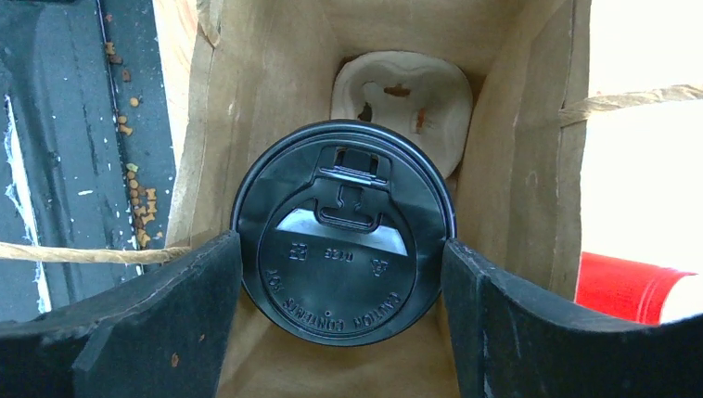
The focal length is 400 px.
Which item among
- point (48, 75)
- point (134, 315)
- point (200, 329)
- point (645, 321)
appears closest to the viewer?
point (134, 315)

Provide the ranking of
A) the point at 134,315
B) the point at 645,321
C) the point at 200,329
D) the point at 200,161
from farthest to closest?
the point at 645,321 → the point at 200,161 → the point at 200,329 → the point at 134,315

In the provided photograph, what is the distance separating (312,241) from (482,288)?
6.7 cm

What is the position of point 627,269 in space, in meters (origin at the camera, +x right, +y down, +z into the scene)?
(0.304, 0.078, 0.430)

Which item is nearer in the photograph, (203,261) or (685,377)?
(685,377)

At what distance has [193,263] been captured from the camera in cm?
11.2

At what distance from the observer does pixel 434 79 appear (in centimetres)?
30.5

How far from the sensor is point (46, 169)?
289 mm

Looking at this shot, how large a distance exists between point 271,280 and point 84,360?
8.3 cm

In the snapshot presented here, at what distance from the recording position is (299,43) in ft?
0.72

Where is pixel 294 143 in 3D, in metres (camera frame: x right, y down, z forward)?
(-0.021, -0.020, 0.144)

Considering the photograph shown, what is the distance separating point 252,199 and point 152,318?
6.3 cm

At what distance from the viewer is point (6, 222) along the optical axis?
0.914ft

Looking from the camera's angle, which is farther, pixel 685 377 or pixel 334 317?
pixel 334 317

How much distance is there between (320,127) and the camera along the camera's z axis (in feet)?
0.47

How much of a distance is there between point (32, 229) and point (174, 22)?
0.618ft

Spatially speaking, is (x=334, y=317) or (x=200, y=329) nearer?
(x=200, y=329)

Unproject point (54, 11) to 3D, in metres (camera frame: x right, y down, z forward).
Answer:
(-0.213, -0.134, 0.284)

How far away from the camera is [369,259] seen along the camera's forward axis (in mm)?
145

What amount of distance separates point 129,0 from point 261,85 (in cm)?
22.1

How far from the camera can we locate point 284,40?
0.20m

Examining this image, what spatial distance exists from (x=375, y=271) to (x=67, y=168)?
0.885 feet

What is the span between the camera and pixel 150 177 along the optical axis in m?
0.33
